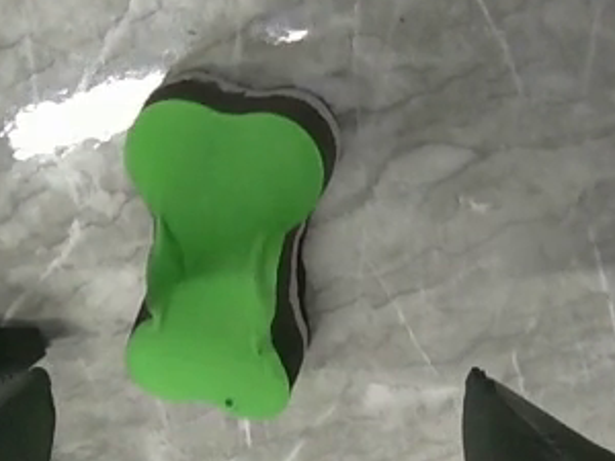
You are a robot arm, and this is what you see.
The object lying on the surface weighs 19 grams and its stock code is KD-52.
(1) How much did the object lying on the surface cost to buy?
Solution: I can't tell its price from the photo.
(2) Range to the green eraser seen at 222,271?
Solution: Roughly 155 mm
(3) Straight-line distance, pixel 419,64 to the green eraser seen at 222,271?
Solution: Roughly 53 mm
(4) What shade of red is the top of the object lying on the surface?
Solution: The top isn't red; it is bright green.
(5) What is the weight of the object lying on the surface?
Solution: It weighs 19 grams.
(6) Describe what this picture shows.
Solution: A bright green, bone-shaped object with a dark layer underneath lies on a shiny grey marbled surface, with dark gripper parts at the lower edges.
